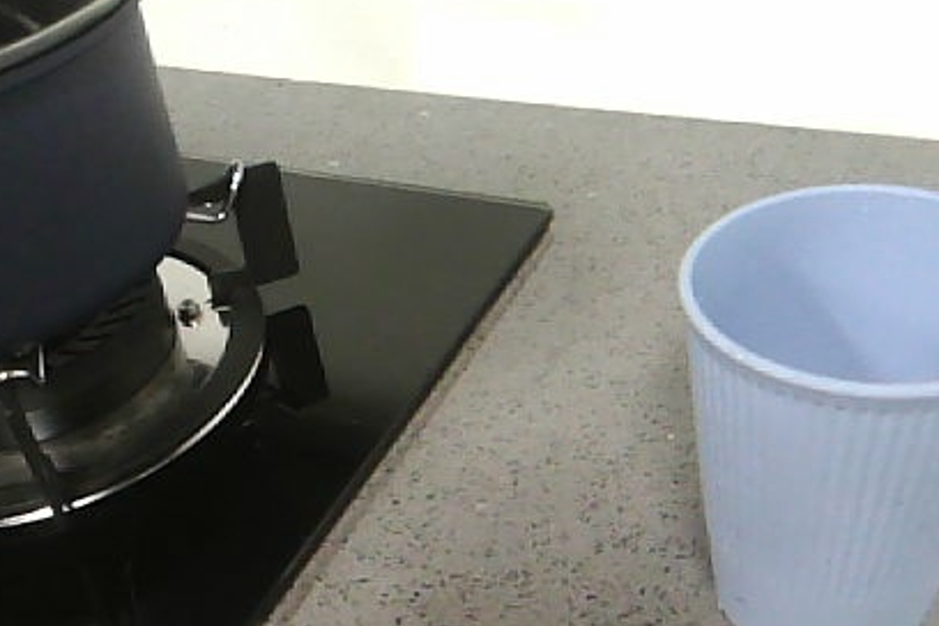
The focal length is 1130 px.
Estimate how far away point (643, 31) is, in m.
0.523
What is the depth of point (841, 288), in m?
0.286
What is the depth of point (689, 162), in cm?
51.0
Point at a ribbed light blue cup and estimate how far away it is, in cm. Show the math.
Pixel: (878, 325)
Edges: (721, 606), (928, 192)
Apparent size = sqrt((928 - 721)^2 + (606 - 192)^2) = 463 px
Actual size ≈ 11.8 cm
Depth = focal length * actual size / apparent size = 1130 * 11.8 / 463 = 28.8 cm
